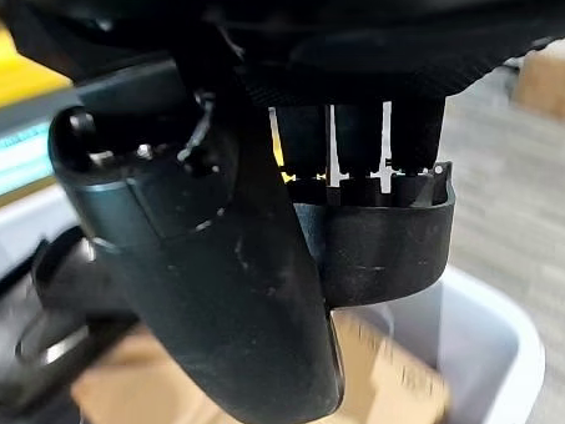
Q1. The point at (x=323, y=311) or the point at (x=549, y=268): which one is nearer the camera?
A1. The point at (x=323, y=311)

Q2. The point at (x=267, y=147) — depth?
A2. About 3 inches

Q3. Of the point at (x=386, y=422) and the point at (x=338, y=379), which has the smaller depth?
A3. The point at (x=338, y=379)

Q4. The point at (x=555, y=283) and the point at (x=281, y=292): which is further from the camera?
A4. The point at (x=555, y=283)

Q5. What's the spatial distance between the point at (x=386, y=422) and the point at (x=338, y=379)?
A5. About 10 inches

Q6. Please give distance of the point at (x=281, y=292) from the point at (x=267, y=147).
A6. About 1 inch

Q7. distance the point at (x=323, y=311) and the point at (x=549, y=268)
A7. About 43 inches

